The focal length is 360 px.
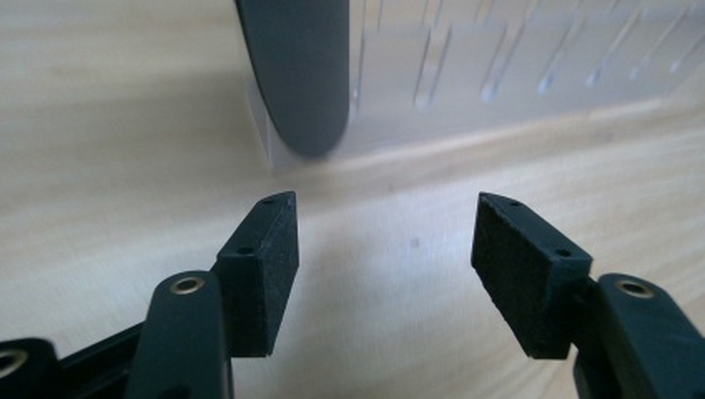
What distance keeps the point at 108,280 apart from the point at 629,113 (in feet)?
1.377

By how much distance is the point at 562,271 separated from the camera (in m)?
0.074

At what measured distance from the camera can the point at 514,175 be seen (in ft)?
0.888

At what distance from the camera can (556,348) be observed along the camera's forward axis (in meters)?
0.078

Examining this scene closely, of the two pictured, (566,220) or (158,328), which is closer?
(158,328)

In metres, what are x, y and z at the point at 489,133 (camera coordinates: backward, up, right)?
(-0.283, 0.052, 0.107)

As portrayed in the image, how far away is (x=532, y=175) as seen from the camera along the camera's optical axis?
0.896ft

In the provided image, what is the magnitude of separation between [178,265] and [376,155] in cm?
14.4

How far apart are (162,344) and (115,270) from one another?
0.139 meters

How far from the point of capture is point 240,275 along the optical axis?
7.6cm

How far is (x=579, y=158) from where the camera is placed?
0.290 meters

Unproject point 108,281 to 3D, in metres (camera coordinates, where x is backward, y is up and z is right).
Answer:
(-0.164, -0.038, -0.112)

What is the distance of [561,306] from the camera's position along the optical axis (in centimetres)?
7.6

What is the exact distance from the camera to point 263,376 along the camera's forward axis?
0.527 ft

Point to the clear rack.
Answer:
(517, 85)

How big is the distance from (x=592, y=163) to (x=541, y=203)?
0.072 metres
